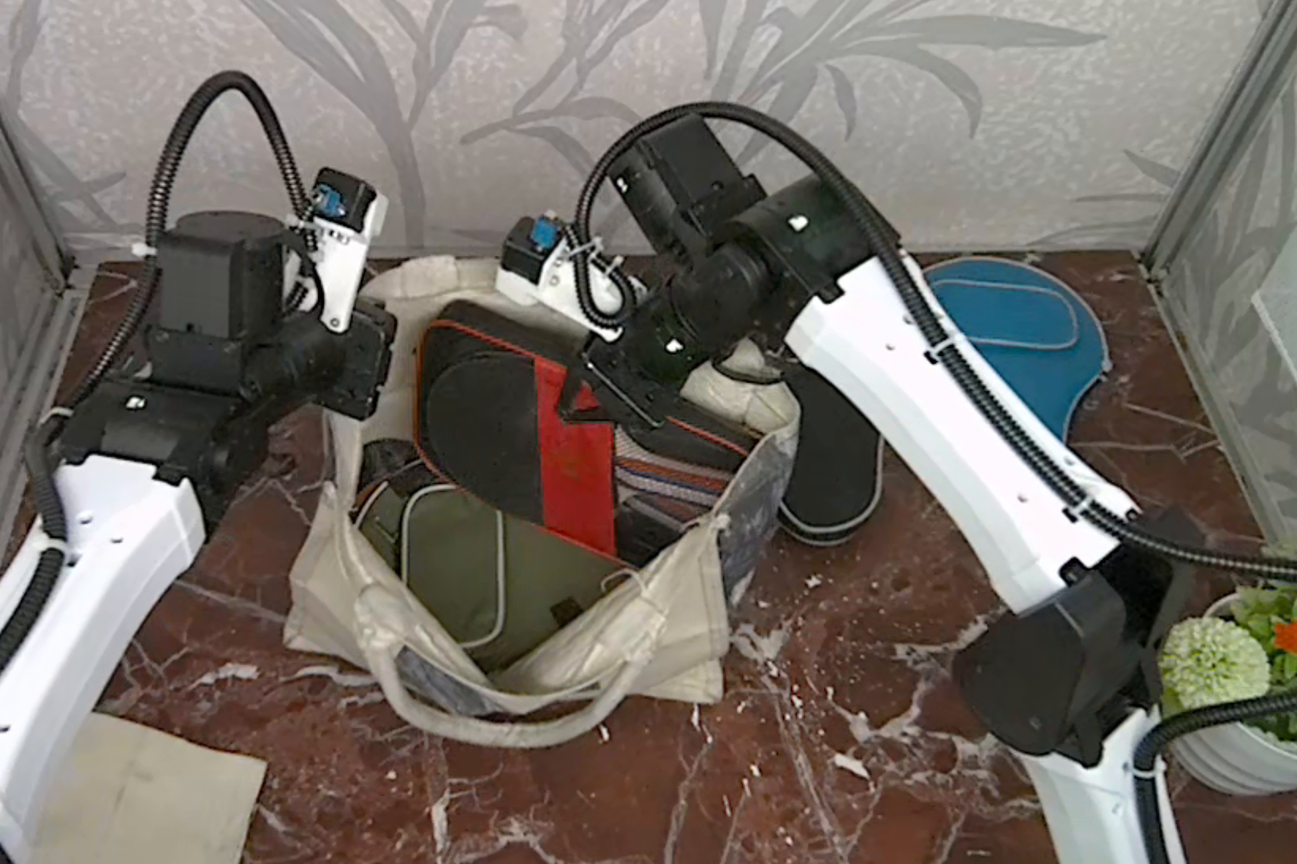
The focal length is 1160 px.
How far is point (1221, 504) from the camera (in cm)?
104.4
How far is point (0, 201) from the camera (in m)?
1.160
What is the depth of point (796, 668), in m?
0.943
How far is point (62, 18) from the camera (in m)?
1.052
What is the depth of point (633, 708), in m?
0.922
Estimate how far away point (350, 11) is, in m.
1.055
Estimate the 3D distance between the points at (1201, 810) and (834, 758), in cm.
27.3
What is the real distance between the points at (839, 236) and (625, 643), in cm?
27.3
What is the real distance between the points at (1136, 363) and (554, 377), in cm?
67.6
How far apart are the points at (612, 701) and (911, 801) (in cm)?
29.2
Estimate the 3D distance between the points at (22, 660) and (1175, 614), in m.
0.526
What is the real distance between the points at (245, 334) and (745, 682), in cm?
52.1
